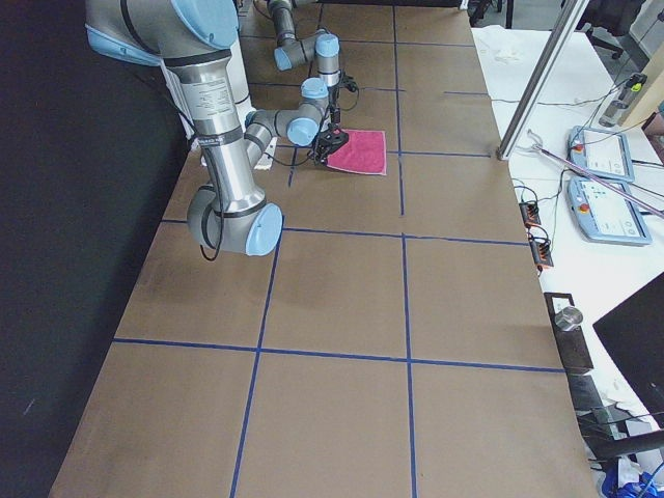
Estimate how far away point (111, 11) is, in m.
0.618
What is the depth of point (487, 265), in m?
1.177
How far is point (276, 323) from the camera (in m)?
1.066
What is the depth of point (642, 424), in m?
0.981
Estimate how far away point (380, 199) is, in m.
1.323
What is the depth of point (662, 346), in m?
0.812
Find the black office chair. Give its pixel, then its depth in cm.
(604, 20), 300.5 cm
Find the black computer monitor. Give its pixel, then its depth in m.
(634, 330), 0.879 m
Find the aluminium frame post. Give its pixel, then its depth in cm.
(572, 17), 101.5 cm
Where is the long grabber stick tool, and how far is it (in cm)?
(540, 145), 161.8 cm
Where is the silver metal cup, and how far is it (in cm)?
(570, 317), 108.6 cm
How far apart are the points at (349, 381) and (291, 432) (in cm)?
18.3
